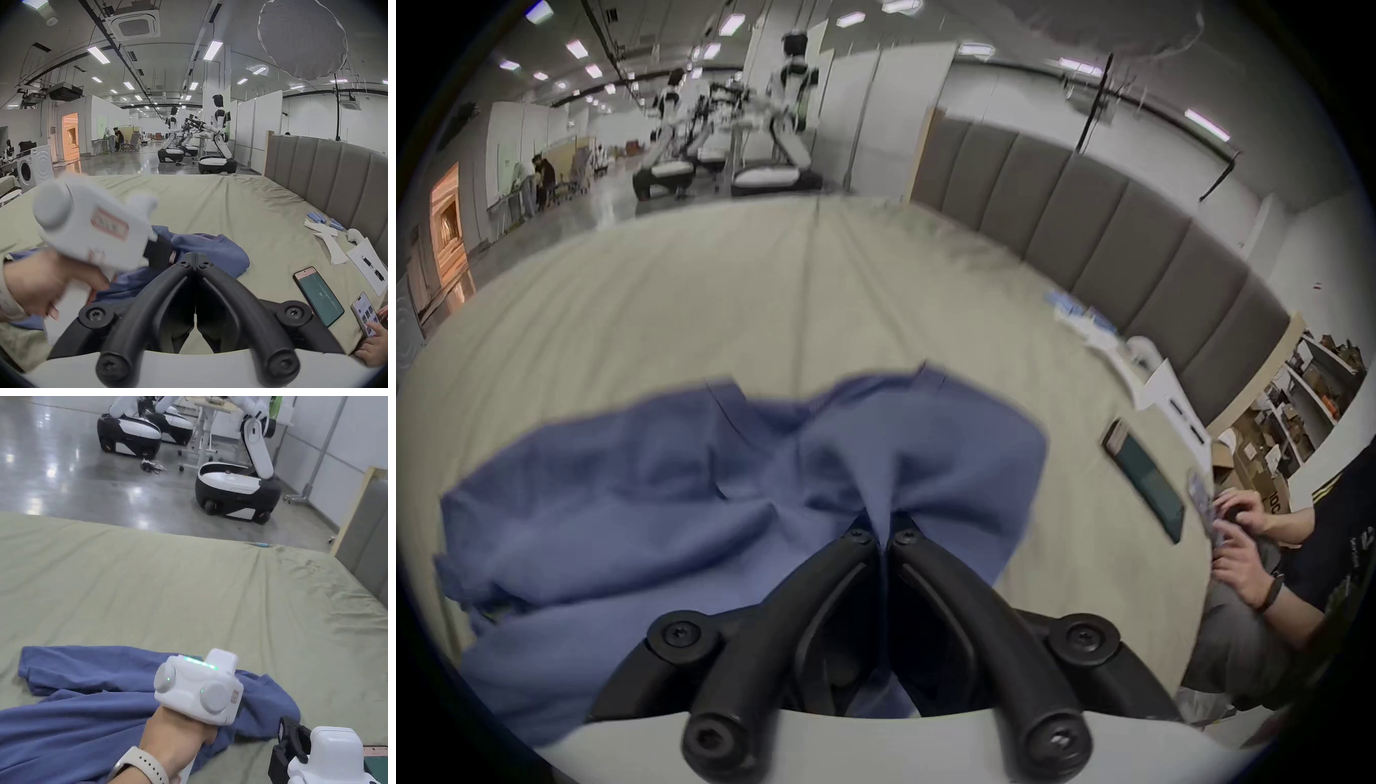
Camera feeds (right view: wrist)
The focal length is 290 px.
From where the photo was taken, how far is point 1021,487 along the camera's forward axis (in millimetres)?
149

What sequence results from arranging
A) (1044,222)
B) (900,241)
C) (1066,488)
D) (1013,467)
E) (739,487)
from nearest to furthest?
1. (739,487)
2. (1013,467)
3. (1066,488)
4. (900,241)
5. (1044,222)

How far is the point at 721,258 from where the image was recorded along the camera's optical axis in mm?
309

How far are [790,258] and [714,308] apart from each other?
14.3 cm

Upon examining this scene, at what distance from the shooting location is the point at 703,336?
0.21 m

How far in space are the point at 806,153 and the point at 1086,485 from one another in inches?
102.84

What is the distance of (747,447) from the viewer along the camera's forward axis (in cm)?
14.2

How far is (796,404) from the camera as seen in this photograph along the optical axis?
17.7cm

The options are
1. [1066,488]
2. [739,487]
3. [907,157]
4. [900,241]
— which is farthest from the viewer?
[907,157]

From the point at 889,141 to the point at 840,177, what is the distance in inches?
36.10

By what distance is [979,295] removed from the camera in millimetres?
380

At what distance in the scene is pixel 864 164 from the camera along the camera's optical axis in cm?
237.0

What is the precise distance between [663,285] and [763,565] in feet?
1.02

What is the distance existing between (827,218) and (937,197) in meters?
0.49

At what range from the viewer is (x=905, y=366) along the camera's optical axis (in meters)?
0.24

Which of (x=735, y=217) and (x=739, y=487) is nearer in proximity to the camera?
(x=739, y=487)

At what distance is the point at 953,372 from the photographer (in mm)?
248

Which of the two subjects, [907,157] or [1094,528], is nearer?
[1094,528]

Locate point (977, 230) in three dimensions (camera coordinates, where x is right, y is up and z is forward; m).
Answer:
(0.257, 0.456, 0.706)

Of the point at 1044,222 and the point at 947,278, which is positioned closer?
the point at 947,278

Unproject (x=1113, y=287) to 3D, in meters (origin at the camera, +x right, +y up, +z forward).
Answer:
(0.519, 0.241, 0.500)

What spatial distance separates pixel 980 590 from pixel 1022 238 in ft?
2.61

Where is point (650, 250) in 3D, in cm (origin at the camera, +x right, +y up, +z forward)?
(-35.3, 21.4, 30.4)
